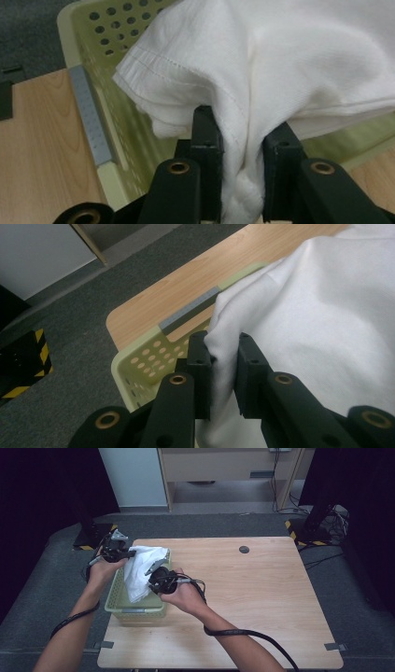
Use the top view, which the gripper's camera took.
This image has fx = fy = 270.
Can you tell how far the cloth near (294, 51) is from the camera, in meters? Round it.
approx. 0.10 meters
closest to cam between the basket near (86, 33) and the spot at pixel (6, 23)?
the basket near (86, 33)
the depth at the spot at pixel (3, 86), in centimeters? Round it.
approx. 28 centimeters
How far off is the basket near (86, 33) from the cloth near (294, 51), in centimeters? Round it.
approx. 21 centimeters
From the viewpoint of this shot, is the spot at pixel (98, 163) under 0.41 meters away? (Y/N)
Y
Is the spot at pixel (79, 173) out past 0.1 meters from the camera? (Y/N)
Y
